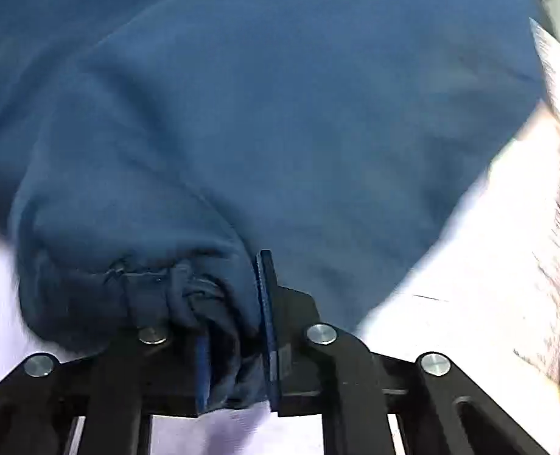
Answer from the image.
Query: Compute the depth of the spot at pixel (347, 441) in camera coordinates. Measure in centimeters. Number only.
Result: 5.6
Query: Give me the depth of the spot at pixel (417, 393). Measure in centimeters. Number only.
Result: 7.3
Query: Camera-wise, the spot at pixel (317, 445) or the spot at pixel (134, 363), which is closer?
Result: spot at pixel (134, 363)
Query: What's the camera's distance to the spot at pixel (279, 391)? Measure in centimeters. Number only.
Result: 7.3
Query: In this picture, how far from the camera is the spot at pixel (516, 293)? Measure in centimeters. Number only.
Result: 33.6
Query: Estimate, in the real 3D scene, the distance from the spot at pixel (417, 393) to the spot at pixel (347, 441). Measure in centimeters. Number only.
Result: 2.5
Query: Let me know the depth of the spot at pixel (60, 393). Measure in centimeters. Number only.
Result: 6.2
